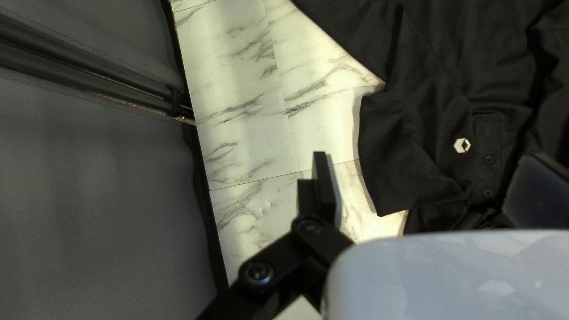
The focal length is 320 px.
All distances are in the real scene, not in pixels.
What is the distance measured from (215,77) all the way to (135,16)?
14.1 cm

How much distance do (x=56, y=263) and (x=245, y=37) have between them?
41.0 centimetres

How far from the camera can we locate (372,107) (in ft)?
1.557

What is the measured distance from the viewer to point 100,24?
38.2cm

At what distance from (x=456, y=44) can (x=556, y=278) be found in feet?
1.617

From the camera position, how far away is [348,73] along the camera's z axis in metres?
0.500

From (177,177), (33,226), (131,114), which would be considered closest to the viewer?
(33,226)

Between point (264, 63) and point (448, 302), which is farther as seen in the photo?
point (264, 63)

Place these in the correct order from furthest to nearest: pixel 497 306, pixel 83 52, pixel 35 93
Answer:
pixel 83 52, pixel 35 93, pixel 497 306

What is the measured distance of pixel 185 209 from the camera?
50.2cm

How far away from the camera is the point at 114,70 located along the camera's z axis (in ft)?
1.257

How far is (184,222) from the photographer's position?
491 mm

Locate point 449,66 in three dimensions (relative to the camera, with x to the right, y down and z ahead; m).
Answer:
(0.241, -0.149, 0.472)

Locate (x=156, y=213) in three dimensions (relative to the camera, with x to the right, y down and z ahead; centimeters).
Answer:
(-17.3, 6.1, 42.9)

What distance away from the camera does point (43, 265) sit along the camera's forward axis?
0.869ft

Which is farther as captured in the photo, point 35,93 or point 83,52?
point 83,52

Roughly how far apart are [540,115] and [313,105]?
31.4cm

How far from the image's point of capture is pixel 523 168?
5.38 inches

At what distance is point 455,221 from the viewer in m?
0.449

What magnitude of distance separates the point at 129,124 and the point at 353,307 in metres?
0.420

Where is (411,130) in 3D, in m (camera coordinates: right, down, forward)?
(0.179, -0.053, 0.456)

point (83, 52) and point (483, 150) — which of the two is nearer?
point (83, 52)

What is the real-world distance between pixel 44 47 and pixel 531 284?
0.378 m
